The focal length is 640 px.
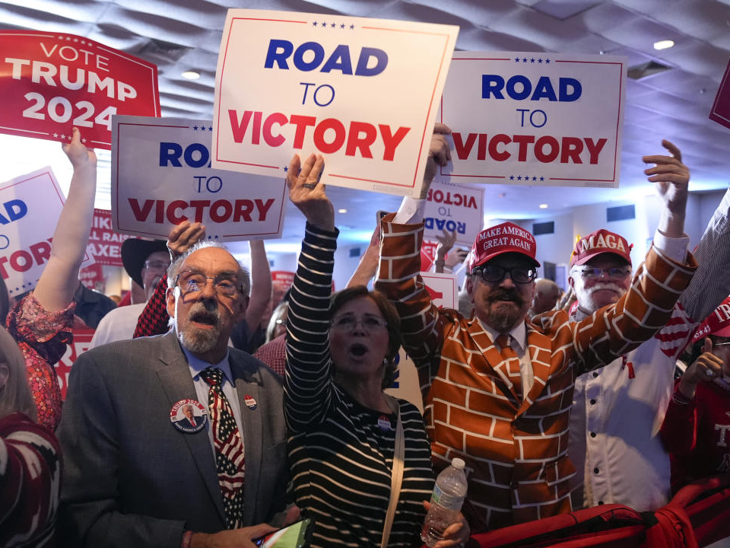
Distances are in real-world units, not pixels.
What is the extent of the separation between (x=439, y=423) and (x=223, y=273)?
33.4 inches

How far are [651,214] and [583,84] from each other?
13965 mm

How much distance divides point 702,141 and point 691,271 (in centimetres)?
983

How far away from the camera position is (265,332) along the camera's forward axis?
540 centimetres

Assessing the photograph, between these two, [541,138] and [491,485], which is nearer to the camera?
[491,485]

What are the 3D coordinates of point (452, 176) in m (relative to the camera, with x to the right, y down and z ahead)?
(0.34, -0.38, 2.49)

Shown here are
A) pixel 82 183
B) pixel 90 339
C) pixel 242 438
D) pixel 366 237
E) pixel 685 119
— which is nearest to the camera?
pixel 242 438

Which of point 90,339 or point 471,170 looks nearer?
point 471,170

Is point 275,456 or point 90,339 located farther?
point 90,339

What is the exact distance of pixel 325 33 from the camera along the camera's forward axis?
6.33ft

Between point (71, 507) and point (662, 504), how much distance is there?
2.04 metres

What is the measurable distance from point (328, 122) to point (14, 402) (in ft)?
3.65

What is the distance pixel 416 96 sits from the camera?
187 centimetres

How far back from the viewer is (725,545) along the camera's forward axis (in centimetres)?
244

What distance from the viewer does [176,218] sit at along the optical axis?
2563mm

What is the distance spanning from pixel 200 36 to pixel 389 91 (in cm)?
551

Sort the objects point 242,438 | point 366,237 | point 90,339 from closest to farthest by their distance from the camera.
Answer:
point 242,438 → point 90,339 → point 366,237

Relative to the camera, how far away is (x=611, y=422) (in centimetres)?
247

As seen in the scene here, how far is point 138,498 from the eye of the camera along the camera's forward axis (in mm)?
1672

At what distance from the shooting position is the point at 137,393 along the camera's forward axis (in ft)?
5.67

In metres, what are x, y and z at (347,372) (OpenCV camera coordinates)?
(-0.06, 0.32, 2.07)

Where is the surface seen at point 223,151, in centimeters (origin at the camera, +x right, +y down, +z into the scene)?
(-43, -37, 196)

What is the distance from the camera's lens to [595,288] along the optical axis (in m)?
2.73
